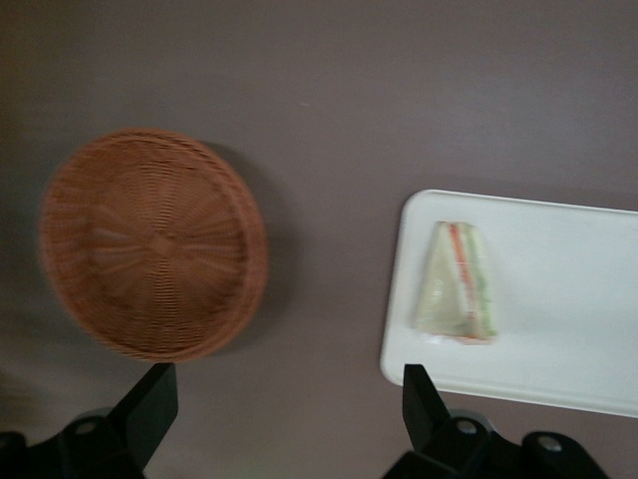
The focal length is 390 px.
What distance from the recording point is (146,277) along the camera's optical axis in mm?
520

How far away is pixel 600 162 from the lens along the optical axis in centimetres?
45.2

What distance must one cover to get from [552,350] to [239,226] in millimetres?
434

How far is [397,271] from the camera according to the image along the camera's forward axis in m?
0.497

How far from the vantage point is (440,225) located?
0.481m

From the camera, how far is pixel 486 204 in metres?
0.472

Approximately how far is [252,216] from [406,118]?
0.217 metres

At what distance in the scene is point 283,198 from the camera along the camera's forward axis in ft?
1.622

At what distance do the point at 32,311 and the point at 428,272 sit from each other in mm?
561

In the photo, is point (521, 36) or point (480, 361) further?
point (480, 361)

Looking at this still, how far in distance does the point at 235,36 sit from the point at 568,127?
409mm

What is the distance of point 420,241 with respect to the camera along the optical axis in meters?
0.487

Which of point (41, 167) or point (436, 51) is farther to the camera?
point (41, 167)

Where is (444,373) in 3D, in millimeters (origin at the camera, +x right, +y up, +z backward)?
(163, -172, -515)

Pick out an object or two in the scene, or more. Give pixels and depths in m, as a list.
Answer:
- tray (567, 310): 0.487 m

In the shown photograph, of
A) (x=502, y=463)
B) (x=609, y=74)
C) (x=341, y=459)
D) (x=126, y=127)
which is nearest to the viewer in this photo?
(x=502, y=463)

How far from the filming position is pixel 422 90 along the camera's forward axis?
0.456 meters

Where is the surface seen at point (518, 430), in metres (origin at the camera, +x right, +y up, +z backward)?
(0.267, -0.252, -0.521)
